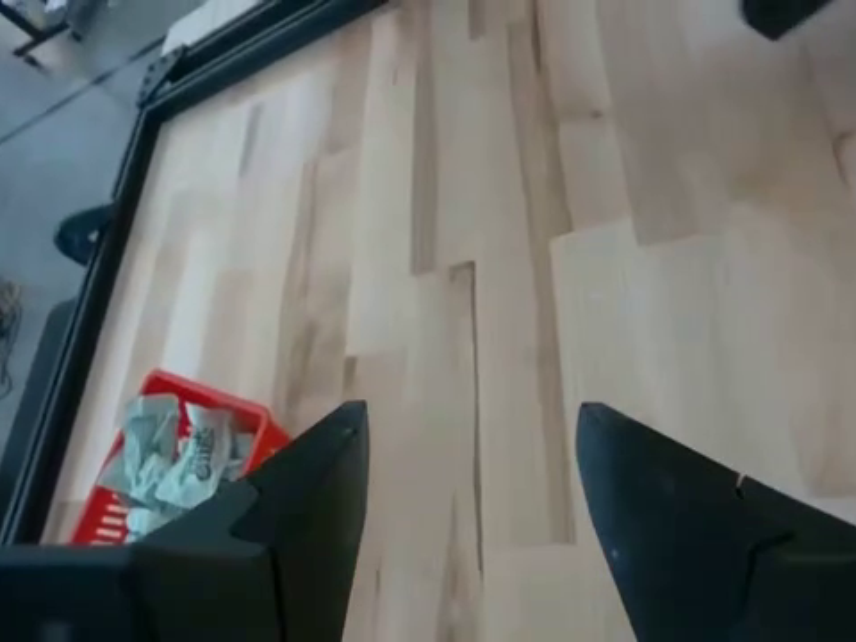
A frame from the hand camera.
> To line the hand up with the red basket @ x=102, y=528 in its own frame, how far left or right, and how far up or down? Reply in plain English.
Move the gripper 19.5 cm to the left and 16.7 cm down.
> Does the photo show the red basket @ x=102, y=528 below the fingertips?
Yes.
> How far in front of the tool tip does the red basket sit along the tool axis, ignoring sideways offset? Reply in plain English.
Approx. 17.3 cm.
